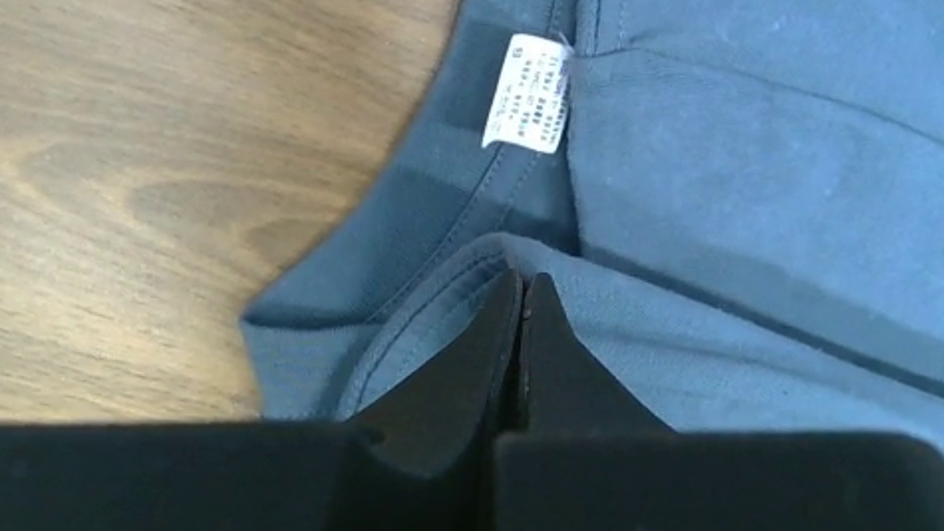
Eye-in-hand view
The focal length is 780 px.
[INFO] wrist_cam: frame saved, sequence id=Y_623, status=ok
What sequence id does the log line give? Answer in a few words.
The id is Y_623.
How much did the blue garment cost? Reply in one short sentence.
I can't tell its price from the photo.
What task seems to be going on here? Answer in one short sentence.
The gripper seems to be grasping a piece of clothing, perhaps to fold or move it.
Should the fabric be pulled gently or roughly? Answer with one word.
Gently
